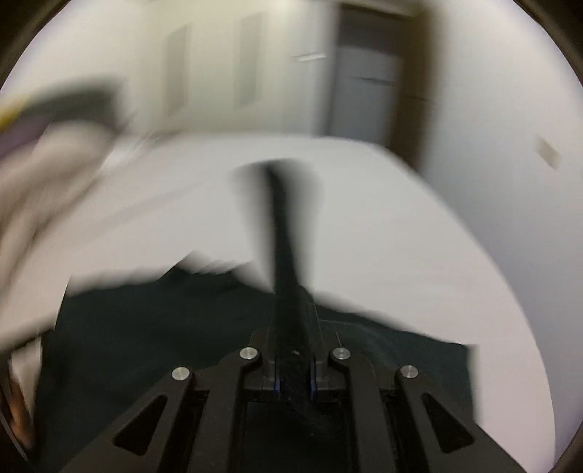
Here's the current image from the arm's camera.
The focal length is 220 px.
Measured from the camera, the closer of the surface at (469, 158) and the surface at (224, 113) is the surface at (469, 158).
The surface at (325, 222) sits 400 mm from the camera.
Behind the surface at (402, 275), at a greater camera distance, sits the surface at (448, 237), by 62 mm.
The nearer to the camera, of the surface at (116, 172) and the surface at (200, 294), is the surface at (200, 294).
